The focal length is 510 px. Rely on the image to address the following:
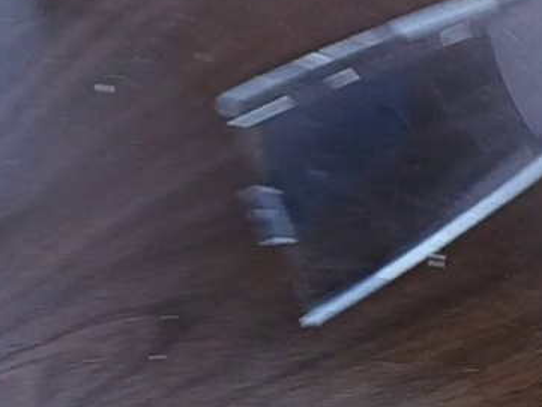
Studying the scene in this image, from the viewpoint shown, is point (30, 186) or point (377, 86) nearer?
point (377, 86)

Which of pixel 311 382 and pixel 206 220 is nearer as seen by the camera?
pixel 311 382

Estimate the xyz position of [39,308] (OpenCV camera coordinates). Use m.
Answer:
(-0.107, 0.049, 0.216)

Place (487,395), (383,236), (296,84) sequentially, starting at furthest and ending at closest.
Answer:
(296,84)
(383,236)
(487,395)

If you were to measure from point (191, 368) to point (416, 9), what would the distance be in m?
0.148

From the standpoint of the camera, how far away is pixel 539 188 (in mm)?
134

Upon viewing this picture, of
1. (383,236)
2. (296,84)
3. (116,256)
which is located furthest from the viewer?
(116,256)

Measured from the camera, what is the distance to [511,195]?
0.452 ft

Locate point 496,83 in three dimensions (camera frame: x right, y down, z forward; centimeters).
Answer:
(6.9, -3.7, 14.4)

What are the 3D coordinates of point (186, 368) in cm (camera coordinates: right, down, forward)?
(-3.1, 6.0, 17.7)

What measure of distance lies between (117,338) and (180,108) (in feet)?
0.310

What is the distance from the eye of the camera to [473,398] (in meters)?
0.134

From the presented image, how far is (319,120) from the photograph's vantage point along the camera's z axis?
6.63 inches

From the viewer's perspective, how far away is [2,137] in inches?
9.81

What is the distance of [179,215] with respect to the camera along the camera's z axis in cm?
18.8

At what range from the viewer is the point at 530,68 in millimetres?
139

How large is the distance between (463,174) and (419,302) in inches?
1.58

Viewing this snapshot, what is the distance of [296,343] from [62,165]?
13.6 centimetres

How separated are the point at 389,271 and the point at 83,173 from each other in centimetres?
13.9

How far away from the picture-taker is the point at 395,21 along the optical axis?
0.529ft

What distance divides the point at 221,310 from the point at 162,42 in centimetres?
11.3

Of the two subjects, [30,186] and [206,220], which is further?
[30,186]

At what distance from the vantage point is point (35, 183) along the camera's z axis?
0.230 m
